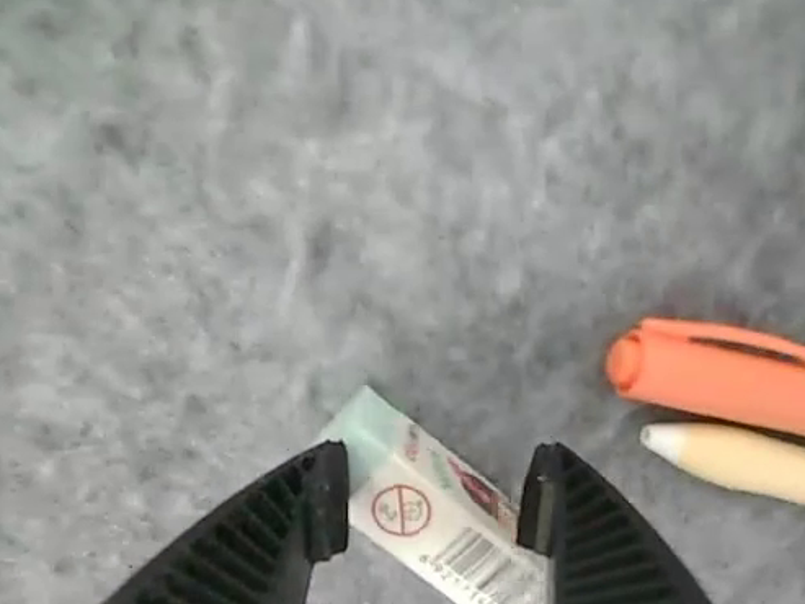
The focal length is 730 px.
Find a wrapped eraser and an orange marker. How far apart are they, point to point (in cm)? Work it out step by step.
Wrapped eraser: pixel (443, 532), depth ≈ 12.7 cm
Orange marker: pixel (729, 379), depth ≈ 12.4 cm
Difference across the image ≈ 5.5 cm
Depth difference = 12.7 - 12.4 = 0.3 cm
Distance = sqrt(difference across the image^2 + depth difference^2) = sqrt(5.5^2 + 0.3^2) = 5.5 cm
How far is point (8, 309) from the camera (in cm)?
12.5
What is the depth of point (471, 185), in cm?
12.2
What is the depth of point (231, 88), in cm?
11.6
